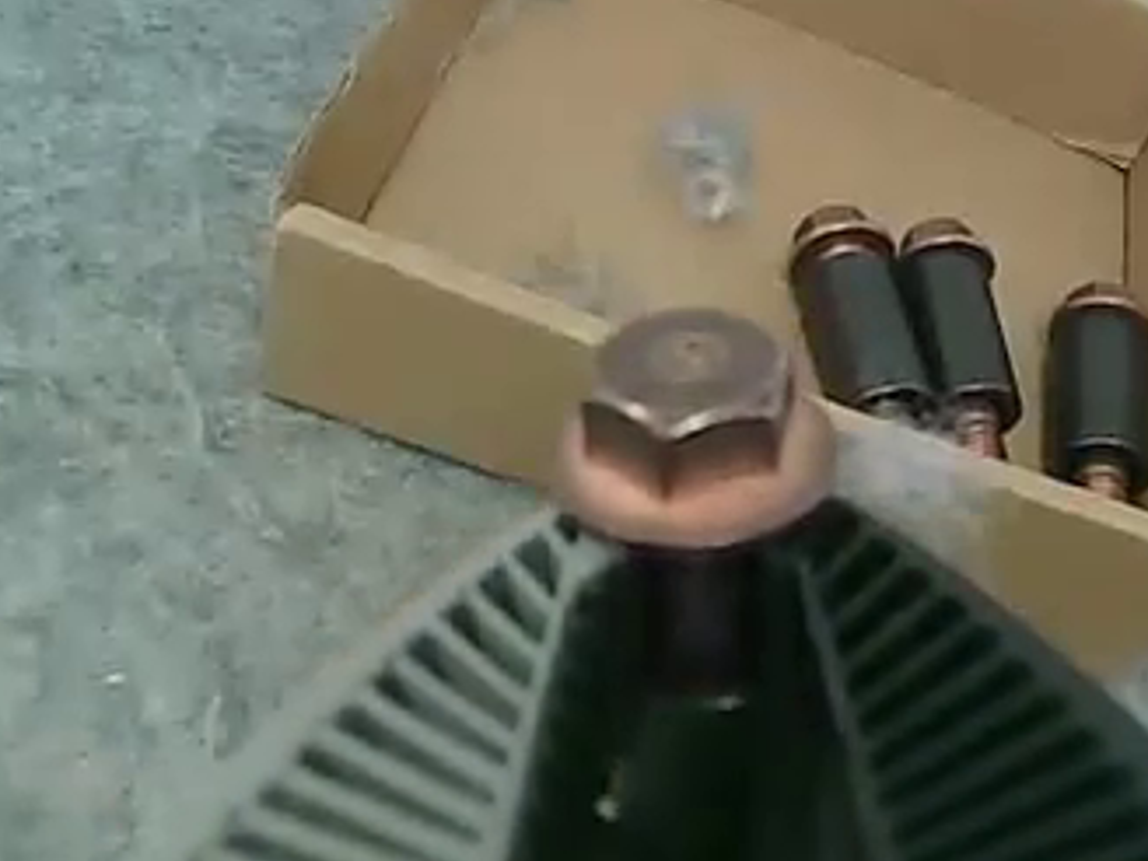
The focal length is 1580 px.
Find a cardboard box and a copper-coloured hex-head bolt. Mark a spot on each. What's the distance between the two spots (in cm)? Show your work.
Cardboard box: pixel (918, 64), depth ≈ 45.8 cm
Copper-coloured hex-head bolt: pixel (698, 449), depth ≈ 12.1 cm
Difference in the image plane ≈ 9.1 cm
Depth difference = 45.8 − 12.1 = 33.7 cm
Total distance = √(difference in the image plane² + depth difference²) = √(9.1² + 33.7²) = 34.9 cm
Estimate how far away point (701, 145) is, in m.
0.412
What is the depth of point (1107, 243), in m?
0.444
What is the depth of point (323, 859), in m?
0.088
